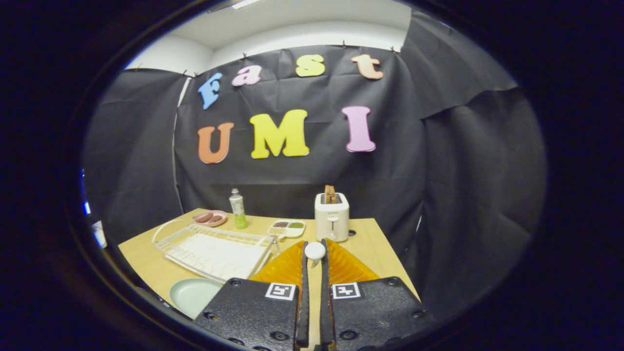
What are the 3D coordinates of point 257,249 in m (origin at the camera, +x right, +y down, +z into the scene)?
(-0.214, 0.291, 0.482)

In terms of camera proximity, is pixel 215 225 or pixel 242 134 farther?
pixel 242 134

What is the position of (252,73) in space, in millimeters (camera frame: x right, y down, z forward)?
(-430, -819, 747)

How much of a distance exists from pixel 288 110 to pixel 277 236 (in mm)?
746

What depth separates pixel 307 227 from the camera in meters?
0.69

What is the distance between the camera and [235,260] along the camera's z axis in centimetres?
39.8

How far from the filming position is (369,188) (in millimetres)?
854

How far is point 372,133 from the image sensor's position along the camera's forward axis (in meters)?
0.79

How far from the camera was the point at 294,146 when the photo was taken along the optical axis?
0.84 meters

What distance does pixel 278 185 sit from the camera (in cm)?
87.8

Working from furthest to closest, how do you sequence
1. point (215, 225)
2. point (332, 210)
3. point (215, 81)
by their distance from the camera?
1. point (215, 81)
2. point (215, 225)
3. point (332, 210)

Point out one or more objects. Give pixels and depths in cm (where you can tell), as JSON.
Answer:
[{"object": "small compartment tray", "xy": [287, 228], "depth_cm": 66.2}, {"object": "green-and-white bottle", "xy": [238, 210], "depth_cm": 65.8}, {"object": "wooden table", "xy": [371, 243], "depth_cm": 51.2}, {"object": "white toaster", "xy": [332, 217], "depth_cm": 52.1}, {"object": "pink dish", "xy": [210, 217], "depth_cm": 73.8}, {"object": "white wire dish rack", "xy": [214, 249]}]

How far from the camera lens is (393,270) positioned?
13.20 inches

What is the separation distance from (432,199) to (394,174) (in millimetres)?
295

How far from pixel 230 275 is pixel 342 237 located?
0.41 metres

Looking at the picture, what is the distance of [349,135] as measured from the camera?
31.83 inches

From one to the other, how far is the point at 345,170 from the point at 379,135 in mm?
301

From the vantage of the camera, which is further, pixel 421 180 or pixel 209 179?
pixel 209 179
